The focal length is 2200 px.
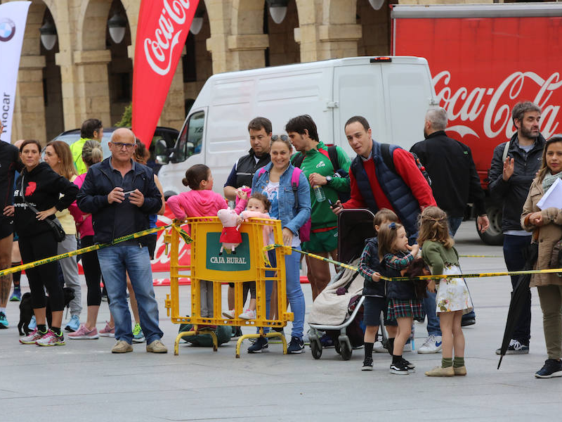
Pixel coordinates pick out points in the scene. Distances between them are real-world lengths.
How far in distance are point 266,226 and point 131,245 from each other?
1.17m

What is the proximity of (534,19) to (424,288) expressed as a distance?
18.4m

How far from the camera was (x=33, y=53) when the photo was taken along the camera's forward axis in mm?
72660

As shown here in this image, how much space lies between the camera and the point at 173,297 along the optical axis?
58.5 feet

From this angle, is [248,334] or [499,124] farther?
[499,124]

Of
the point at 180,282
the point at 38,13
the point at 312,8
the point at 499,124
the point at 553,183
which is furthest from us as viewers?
the point at 38,13

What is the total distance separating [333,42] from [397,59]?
15405 mm

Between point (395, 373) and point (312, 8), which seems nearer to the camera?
point (395, 373)

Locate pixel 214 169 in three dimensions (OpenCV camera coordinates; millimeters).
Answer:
(-1031, -638, 34161)

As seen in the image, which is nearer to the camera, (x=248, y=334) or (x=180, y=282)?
(x=248, y=334)

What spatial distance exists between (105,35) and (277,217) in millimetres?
47050

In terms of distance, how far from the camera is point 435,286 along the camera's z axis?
49.6 ft

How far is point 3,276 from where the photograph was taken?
2150 cm

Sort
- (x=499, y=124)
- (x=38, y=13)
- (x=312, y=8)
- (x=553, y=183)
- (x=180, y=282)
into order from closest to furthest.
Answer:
(x=553, y=183) → (x=180, y=282) → (x=499, y=124) → (x=312, y=8) → (x=38, y=13)

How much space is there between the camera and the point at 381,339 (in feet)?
59.8

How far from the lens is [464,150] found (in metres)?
19.9

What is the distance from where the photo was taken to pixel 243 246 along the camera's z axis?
17.2 m

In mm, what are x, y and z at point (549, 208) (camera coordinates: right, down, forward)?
(1776, -16, 14571)

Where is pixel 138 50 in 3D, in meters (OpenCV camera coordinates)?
(-2.00, -2.24, 30.81)

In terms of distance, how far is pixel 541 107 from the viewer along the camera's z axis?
1326 inches

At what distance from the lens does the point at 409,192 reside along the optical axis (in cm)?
1692

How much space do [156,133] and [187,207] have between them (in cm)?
2946

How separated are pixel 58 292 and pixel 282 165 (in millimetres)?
2635
